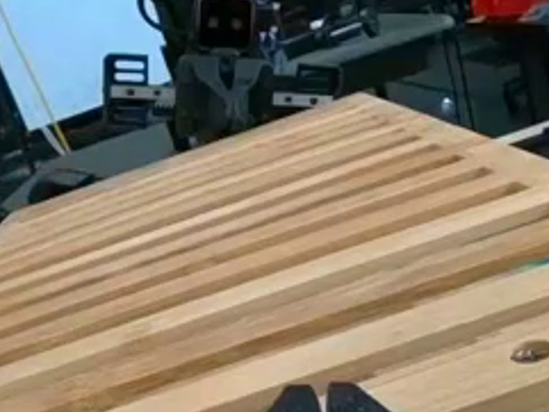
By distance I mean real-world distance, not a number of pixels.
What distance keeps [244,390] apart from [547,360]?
0.200ft

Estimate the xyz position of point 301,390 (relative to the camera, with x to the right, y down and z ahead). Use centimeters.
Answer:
(0.4, 2.5, 10.0)

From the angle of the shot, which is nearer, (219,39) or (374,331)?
(374,331)

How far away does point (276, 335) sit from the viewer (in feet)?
0.63

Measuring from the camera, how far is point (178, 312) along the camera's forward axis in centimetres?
21.7

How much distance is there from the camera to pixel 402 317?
0.552ft

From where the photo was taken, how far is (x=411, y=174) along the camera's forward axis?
289mm

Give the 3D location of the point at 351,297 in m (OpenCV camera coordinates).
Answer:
(0.021, 0.024, 0.197)

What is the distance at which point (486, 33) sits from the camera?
10.009ft

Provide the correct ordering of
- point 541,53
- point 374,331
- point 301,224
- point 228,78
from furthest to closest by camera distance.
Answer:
point 541,53 > point 228,78 > point 301,224 > point 374,331

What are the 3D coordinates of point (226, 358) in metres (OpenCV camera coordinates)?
(-0.012, 0.039, 0.187)

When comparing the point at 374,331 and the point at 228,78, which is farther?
the point at 228,78

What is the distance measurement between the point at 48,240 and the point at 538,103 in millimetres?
2880

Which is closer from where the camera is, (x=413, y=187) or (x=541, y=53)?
(x=413, y=187)

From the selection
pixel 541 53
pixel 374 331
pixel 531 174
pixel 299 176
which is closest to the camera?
pixel 374 331

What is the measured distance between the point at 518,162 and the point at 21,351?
0.578 ft

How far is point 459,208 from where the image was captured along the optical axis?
23.4cm

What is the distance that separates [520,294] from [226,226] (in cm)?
15.1

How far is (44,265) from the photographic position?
33.0cm

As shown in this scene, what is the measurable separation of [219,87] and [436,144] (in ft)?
0.84

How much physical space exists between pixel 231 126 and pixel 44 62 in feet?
8.40

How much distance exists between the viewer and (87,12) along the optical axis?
288.8 cm

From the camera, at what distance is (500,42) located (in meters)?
3.06
